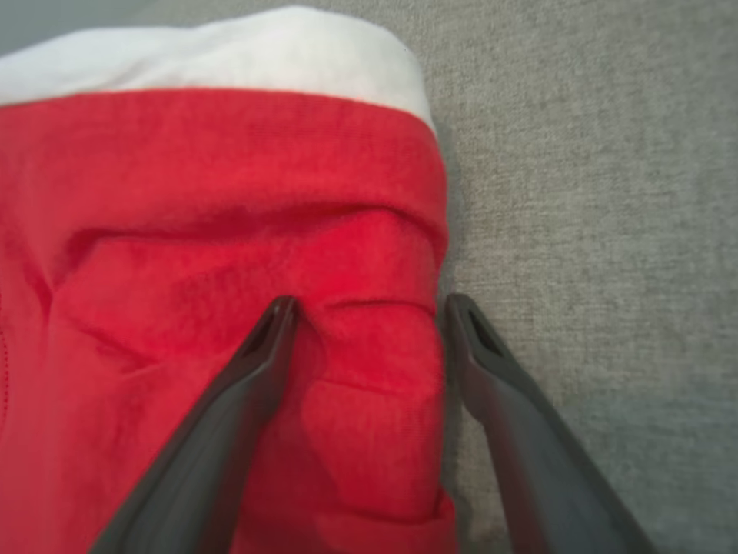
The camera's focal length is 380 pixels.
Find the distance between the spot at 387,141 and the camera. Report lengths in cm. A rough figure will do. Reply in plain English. The spot at 387,141 lies at roughly 9 cm from the camera.
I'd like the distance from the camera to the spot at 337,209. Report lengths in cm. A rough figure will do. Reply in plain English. The spot at 337,209 has a depth from the camera of 9 cm.
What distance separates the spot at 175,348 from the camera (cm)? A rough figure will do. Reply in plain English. Measured from the camera, the spot at 175,348 is 10 cm away.
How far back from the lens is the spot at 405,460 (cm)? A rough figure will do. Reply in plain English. The spot at 405,460 has a depth from the camera of 8 cm.
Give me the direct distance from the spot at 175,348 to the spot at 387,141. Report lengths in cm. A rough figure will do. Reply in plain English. The spot at 175,348 and the spot at 387,141 sit about 8 cm from each other.
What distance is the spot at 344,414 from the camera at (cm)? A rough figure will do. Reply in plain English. From the look of it, the spot at 344,414 is 8 cm from the camera.
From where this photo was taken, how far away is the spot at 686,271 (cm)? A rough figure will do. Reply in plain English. Looking through the camera, the spot at 686,271 is about 8 cm away.
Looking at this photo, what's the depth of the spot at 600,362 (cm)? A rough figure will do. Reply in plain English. The camera is separated from the spot at 600,362 by 8 cm.
